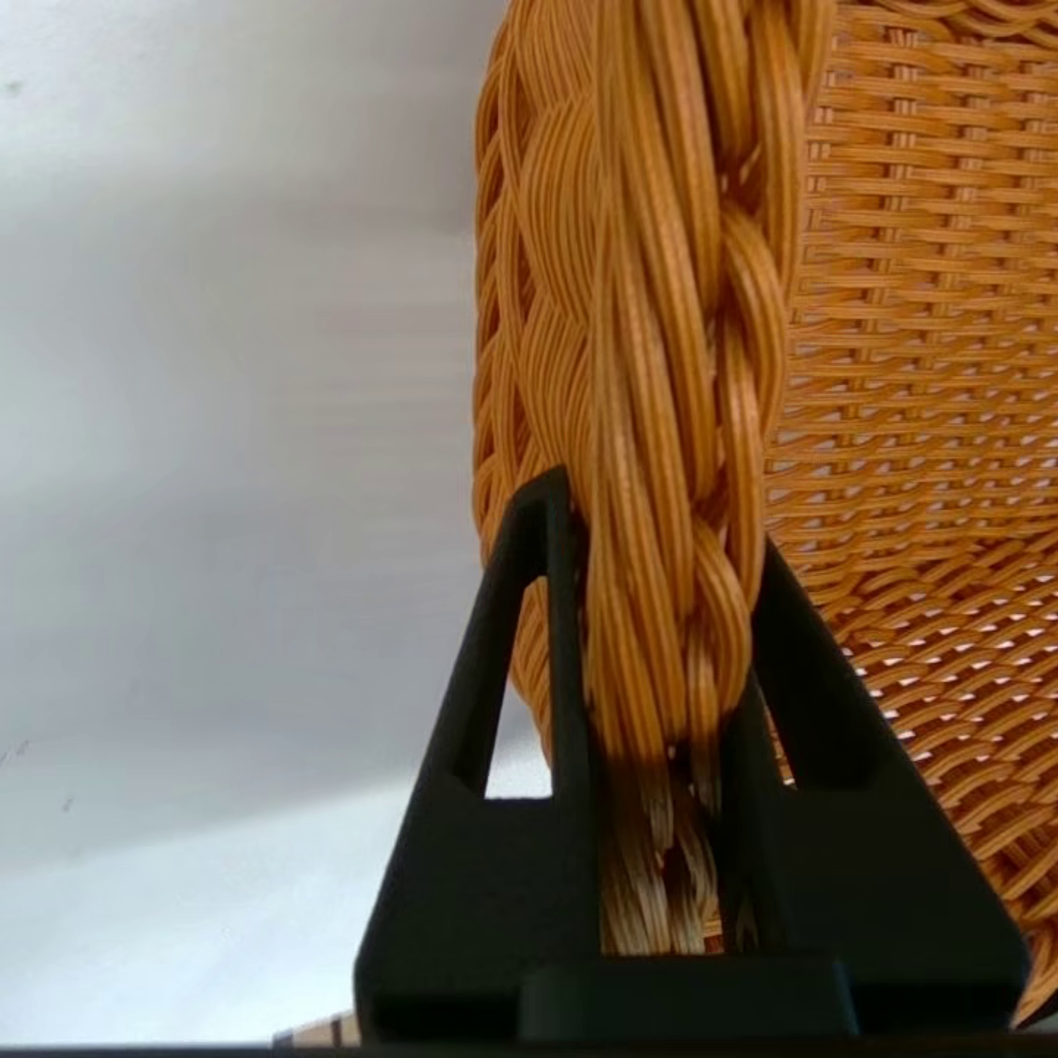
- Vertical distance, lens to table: 214 millimetres.
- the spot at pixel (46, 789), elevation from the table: 0 millimetres.
